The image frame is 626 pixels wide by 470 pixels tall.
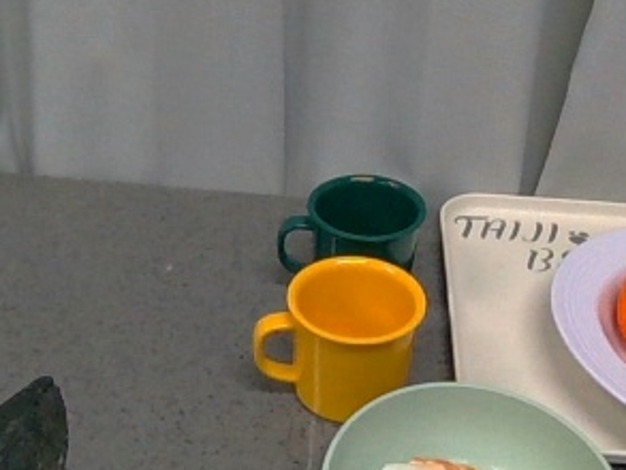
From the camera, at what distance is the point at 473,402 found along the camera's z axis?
1.396ft

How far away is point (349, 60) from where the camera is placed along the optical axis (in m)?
0.642

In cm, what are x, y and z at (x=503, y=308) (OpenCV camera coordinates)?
(13.0, 5.0, 57.8)

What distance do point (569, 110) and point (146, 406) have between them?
0.376 m

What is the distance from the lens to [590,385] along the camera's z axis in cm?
51.4

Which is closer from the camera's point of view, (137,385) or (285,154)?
(137,385)

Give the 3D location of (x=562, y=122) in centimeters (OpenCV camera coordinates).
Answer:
(19.0, -8.5, 64.3)

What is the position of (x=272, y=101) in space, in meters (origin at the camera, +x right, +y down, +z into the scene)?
(-0.031, -0.102, 0.657)

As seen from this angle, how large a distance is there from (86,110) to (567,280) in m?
0.390

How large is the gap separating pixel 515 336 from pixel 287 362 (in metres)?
0.153

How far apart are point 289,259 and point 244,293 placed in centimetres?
4.1

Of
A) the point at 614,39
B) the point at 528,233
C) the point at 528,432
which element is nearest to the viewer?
the point at 528,432

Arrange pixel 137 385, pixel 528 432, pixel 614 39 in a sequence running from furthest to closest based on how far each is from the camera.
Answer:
1. pixel 614 39
2. pixel 137 385
3. pixel 528 432

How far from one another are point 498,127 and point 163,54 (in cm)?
26.0

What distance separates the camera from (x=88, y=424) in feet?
1.561

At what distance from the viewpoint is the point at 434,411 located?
0.426 meters

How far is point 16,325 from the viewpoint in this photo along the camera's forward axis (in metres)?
0.552

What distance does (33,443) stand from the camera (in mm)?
88

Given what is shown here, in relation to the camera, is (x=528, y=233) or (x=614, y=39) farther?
(x=528, y=233)

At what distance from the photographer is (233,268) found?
0.614m

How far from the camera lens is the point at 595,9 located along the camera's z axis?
59.1 cm

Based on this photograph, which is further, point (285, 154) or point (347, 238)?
point (285, 154)

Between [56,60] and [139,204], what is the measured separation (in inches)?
4.97
